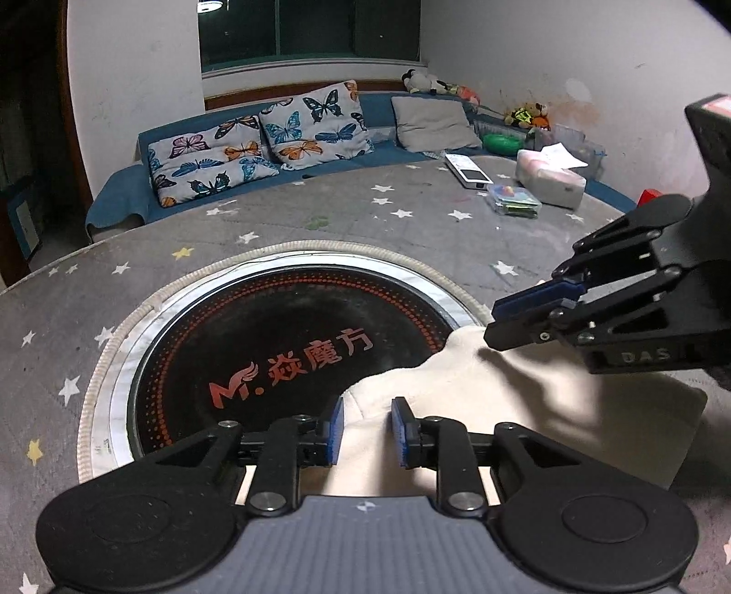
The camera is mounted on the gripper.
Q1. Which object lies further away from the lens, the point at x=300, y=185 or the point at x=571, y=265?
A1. The point at x=300, y=185

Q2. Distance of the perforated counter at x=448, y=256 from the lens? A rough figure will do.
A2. No perforated counter visible

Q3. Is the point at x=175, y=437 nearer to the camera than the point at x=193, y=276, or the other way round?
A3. The point at x=175, y=437

